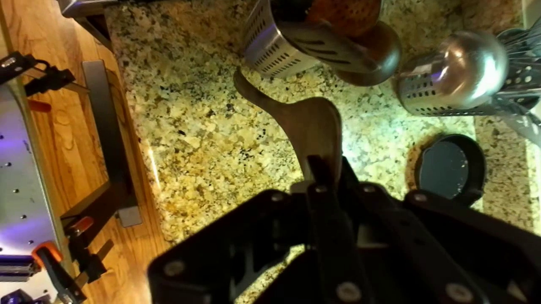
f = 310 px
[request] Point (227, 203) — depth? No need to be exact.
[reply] 0.53 m from the camera.
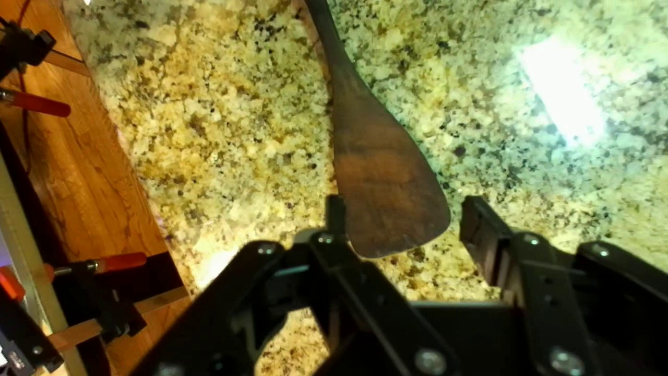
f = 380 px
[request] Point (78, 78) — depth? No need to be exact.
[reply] 1.39 m from the camera.
